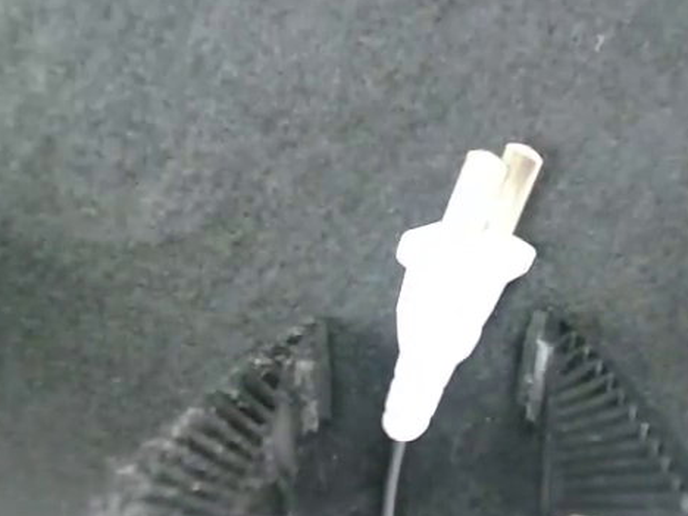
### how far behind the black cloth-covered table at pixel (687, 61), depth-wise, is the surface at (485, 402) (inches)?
0.8 in

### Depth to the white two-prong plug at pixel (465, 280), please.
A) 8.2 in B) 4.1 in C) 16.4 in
B) 4.1 in

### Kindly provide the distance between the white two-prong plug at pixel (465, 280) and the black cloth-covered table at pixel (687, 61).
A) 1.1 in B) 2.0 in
B) 2.0 in

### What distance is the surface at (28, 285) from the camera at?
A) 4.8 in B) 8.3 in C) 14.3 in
A) 4.8 in

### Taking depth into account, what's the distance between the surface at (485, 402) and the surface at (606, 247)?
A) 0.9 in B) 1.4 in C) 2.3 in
B) 1.4 in

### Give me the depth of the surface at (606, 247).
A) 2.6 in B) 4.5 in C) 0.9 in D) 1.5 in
B) 4.5 in

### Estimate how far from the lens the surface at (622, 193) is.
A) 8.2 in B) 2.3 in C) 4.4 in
C) 4.4 in

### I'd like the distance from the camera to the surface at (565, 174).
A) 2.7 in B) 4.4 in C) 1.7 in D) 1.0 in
B) 4.4 in

